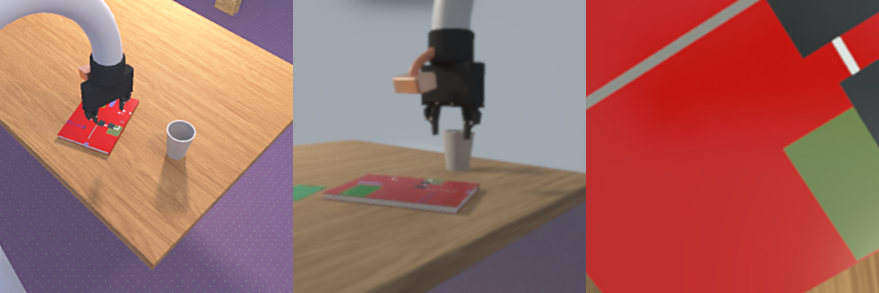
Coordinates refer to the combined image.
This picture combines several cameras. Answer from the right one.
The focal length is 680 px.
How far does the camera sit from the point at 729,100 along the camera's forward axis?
0.15 metres

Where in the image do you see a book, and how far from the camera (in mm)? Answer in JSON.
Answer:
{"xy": [814, 8], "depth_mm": 144}

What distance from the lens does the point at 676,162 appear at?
15.7cm

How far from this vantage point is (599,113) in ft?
0.51

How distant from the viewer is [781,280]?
0.16m

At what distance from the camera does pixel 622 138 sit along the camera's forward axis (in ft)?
0.51

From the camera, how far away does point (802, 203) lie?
0.516 feet
